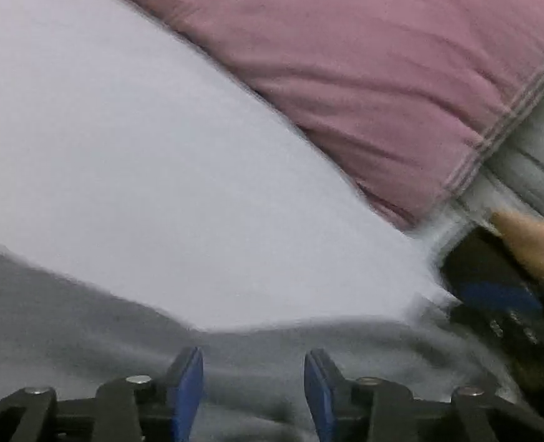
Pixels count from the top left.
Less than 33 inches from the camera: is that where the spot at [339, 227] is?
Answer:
Yes
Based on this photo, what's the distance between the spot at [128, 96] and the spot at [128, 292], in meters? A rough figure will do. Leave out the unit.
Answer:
0.19
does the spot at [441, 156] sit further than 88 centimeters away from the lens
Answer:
No
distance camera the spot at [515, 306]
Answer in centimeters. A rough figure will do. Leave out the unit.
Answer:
28
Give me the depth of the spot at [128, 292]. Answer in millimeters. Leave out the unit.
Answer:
211
